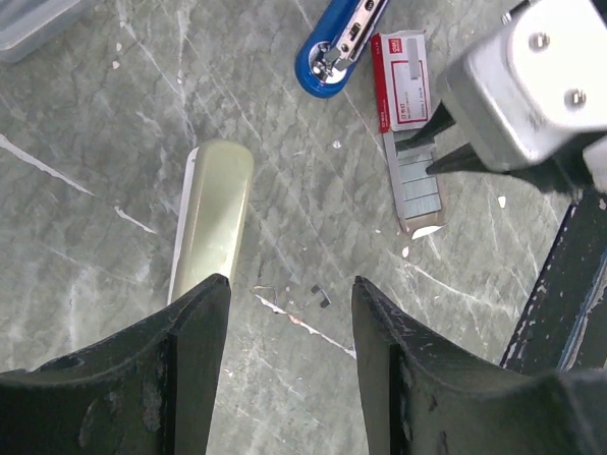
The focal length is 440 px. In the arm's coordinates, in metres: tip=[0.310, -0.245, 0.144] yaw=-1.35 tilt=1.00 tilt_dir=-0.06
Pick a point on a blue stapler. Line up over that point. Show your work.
Blue stapler: pixel (336, 42)
Spot straight below the gripper: (214, 268)
Offset right in the image ≈ 0.068 m
Offset up in the image ≈ 0.145 m
Image right, in the arm's axes = (cos(yaw), sin(yaw)) = (cos(-1.35), sin(-1.35)) = (0.219, -0.976)
Image up, in the arm's axes = (-sin(yaw), cos(yaw)) = (0.976, 0.219)
Move = offset right × image right + offset up × image up = 0.068 × (0.219, -0.976) + 0.145 × (0.976, 0.219) = (0.156, -0.035) m
Target = tip + move = (0.310, -0.245) + (0.156, -0.035) = (0.466, -0.280) m
Length of the move = √(0.156² + (-0.035)²) = 0.160 m
Lined up already (within 0.02 m)? 0.160 ≥ 0.02, so no
